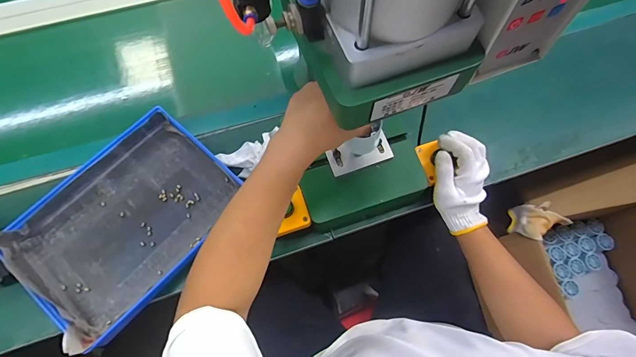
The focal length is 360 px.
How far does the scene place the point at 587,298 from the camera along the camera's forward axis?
116.5 cm

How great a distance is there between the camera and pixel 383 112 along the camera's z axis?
0.303m

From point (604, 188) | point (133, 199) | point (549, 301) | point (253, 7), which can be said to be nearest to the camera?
point (253, 7)

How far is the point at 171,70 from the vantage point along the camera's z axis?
738 millimetres

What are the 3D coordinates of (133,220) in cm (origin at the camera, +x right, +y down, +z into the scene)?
(-30.0, 6.9, 61.2)

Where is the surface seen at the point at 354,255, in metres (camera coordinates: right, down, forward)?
(0.131, 0.272, 1.259)

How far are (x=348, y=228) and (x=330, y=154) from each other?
12.9 centimetres

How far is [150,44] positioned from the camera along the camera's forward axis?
2.497ft

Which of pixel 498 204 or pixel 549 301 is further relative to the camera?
pixel 498 204

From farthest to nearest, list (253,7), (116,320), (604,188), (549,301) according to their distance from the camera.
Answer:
(604,188)
(116,320)
(549,301)
(253,7)

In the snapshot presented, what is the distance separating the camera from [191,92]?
0.725 metres

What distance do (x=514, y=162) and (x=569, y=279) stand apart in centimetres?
80.7

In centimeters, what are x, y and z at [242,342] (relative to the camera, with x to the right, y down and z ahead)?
(-7.5, 16.6, 36.7)

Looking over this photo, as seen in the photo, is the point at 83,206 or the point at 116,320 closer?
the point at 116,320

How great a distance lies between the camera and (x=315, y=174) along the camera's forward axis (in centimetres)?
55.5

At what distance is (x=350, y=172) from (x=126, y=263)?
382 mm

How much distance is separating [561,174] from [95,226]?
1447 mm

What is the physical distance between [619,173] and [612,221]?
178 millimetres

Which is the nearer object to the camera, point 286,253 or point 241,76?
point 286,253

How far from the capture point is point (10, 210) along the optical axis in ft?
2.097

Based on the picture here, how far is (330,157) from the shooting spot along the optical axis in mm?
562

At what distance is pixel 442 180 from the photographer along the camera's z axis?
54.4 cm

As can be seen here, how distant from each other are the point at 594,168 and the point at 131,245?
137.5 centimetres
